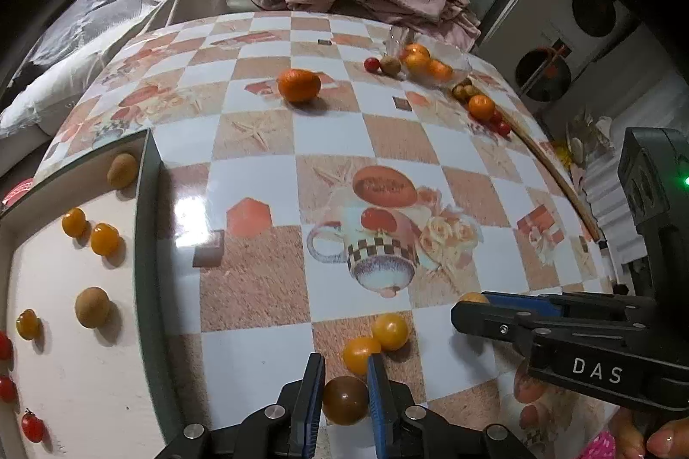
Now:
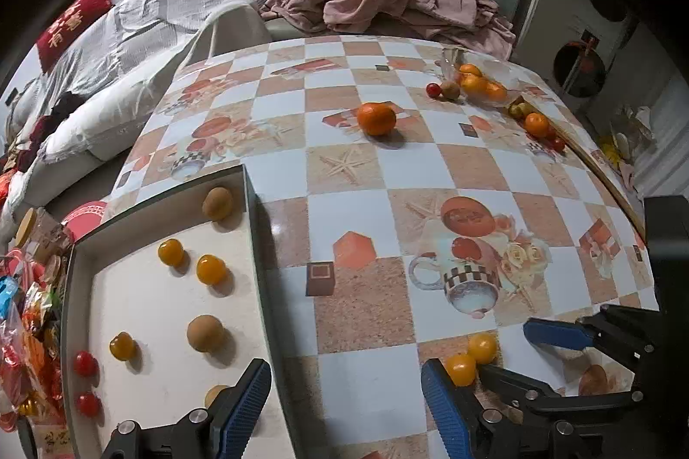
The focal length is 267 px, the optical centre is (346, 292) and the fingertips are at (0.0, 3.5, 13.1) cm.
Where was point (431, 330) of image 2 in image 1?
[329, 307]
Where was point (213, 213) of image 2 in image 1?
[115, 181]
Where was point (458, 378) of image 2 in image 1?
[359, 364]
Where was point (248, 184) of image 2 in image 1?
[149, 150]
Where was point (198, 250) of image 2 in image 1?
[97, 219]
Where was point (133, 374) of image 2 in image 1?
[38, 354]
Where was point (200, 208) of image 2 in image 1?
[106, 176]
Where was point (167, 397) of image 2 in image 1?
[64, 378]
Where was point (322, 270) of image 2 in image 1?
[212, 239]
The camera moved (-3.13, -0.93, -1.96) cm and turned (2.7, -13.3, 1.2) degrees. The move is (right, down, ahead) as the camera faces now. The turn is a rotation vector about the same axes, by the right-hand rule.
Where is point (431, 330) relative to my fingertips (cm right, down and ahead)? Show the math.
In image 1: (329, 307)
Lens distortion: too large to triangulate
Depth by eye ≈ 17.5 cm
Right of the camera ≈ 5.8 cm
Down from the camera ≈ 2.6 cm
Offset = (right, down, depth) − fingertips = (5.8, 2.6, 17.5) − (0.0, 3.5, 13.1) = (5.8, -0.9, 4.4) cm
Between the fingers? no
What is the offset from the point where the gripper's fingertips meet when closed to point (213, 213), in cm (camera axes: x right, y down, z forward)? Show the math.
In image 1: (115, 181)
Lens distortion: too large to triangulate
Depth by eye ≈ 18.6 cm
Right of the camera ≈ -10.5 cm
Down from the camera ≈ -6.3 cm
Offset = (right, down, depth) − fingertips = (-10.5, -6.3, 18.6) − (0.0, 3.5, 13.1) = (-10.5, -9.8, 5.5) cm
Between the fingers? no
